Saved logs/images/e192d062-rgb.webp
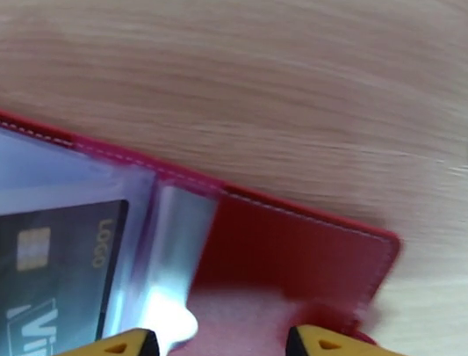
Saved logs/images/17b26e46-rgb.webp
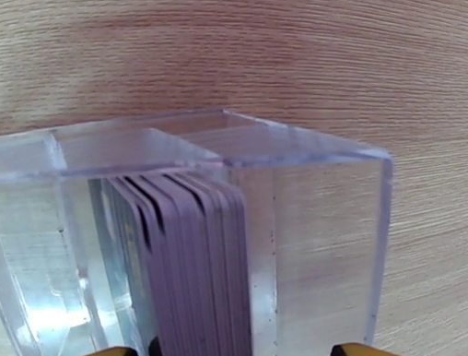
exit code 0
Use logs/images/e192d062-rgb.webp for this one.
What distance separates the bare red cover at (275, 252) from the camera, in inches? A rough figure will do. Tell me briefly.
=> 4 inches.
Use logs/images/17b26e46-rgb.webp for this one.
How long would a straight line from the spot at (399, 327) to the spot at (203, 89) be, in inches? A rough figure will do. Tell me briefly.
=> approx 6 inches
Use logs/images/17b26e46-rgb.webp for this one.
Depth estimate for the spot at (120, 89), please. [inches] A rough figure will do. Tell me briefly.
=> About 5 inches from the camera.
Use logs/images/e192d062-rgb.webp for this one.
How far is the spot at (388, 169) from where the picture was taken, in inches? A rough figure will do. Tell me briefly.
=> Estimated at 4 inches.
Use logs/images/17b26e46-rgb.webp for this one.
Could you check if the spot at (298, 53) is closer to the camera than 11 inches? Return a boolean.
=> True
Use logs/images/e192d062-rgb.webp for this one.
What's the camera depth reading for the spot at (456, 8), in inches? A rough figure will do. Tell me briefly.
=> Roughly 3 inches.
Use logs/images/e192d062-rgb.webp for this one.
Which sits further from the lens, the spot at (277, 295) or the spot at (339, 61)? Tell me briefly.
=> The spot at (277, 295) is further away.
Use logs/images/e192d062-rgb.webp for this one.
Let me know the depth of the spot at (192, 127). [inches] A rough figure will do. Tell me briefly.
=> Roughly 4 inches.
